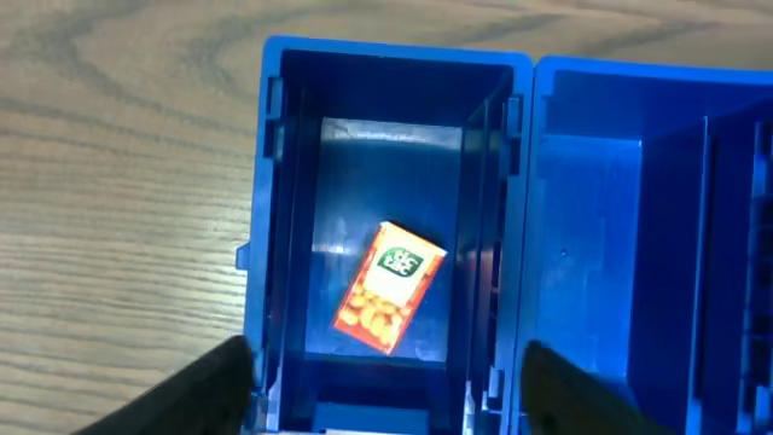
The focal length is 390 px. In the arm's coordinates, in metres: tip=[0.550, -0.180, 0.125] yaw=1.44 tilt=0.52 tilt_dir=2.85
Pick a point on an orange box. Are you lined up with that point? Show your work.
Orange box: at (404, 259)
Going straight down, the gripper lands at: (373, 300)
Gap right in the picture ≈ 0.015 m
Gap up in the picture ≈ 0.020 m
Picture right, in the arm's axes = (cos(yaw), sin(yaw)) = (cos(1.44), sin(1.44)) = (0.130, 0.991)
Picture up, in the arm's axes = (-sin(yaw), cos(yaw)) = (-0.991, 0.130)
Move = gap right * picture right + gap up * picture up = 0.015 * (0.130, 0.991) + 0.020 * (-0.991, 0.130) = (-0.018, 0.017) m
Goal = tip + move = (0.550, -0.180) + (-0.018, 0.017) = (0.532, -0.163) m
Distance to move = sqrt((-0.018)^2 + 0.017^2) = 0.025 m
Lined up (within 0.02 m)? 0.025 >= 0.02, so no
